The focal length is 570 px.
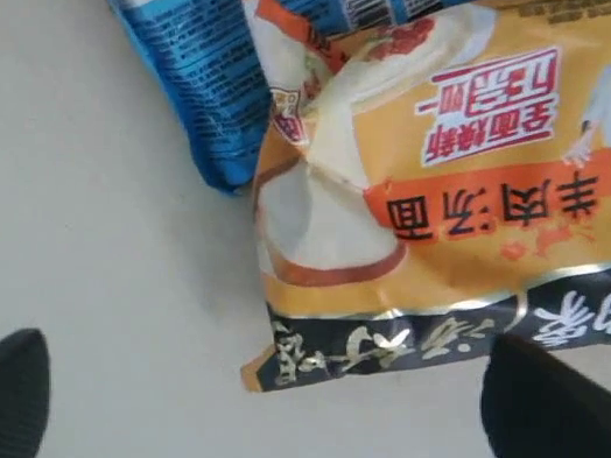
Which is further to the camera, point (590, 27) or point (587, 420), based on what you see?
point (590, 27)

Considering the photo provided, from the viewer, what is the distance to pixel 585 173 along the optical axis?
0.618 ft

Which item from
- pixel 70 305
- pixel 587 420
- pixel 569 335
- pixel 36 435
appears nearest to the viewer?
pixel 587 420

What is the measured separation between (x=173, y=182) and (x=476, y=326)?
0.419ft

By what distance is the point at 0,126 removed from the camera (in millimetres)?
228

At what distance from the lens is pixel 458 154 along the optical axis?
18.3cm

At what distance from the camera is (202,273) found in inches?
9.07

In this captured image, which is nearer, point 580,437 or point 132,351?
point 580,437

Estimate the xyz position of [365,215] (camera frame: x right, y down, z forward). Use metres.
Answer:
(0.018, -0.004, 0.176)

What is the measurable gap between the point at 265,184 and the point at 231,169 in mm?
34

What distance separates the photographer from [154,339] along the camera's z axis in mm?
227

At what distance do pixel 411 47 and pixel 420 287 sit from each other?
7.2 centimetres

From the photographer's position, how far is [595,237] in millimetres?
193

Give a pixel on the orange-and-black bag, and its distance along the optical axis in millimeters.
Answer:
(455, 171), 183 millimeters

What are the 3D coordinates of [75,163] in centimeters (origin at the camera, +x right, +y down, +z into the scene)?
(-9.3, -2.6, 22.9)

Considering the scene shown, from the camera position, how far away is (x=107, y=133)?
231 millimetres

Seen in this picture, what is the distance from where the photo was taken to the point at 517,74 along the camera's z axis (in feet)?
0.58

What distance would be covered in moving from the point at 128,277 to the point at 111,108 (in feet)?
0.23
